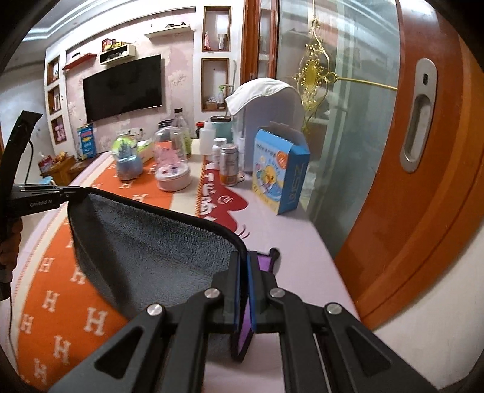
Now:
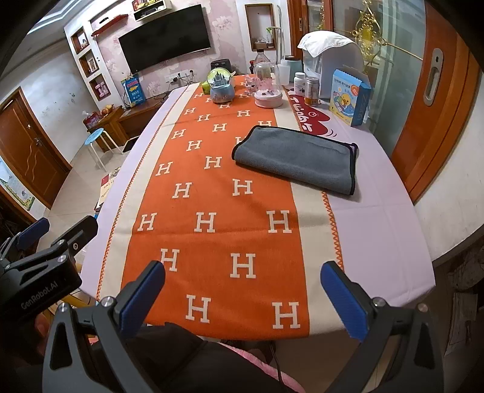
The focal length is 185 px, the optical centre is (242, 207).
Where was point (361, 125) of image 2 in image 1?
[295, 210]
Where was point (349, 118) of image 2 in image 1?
[275, 203]
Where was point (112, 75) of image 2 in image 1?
[71, 120]
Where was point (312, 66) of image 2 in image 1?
[238, 127]
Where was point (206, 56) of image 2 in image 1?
[157, 114]
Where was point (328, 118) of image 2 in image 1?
[246, 204]
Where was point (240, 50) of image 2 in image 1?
[191, 110]
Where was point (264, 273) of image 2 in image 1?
out of view
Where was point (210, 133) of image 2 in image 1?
hidden
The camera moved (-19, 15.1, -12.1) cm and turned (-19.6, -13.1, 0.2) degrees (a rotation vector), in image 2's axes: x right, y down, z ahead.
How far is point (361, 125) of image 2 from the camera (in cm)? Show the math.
Same point in image 1: (295, 210)
Lens distortion: too large to triangulate
Depth by eye ≈ 51.1 cm
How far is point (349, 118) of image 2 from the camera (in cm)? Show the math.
Same point in image 1: (275, 203)
Lens distortion: too large to triangulate
Depth by eye ≈ 49.7 cm
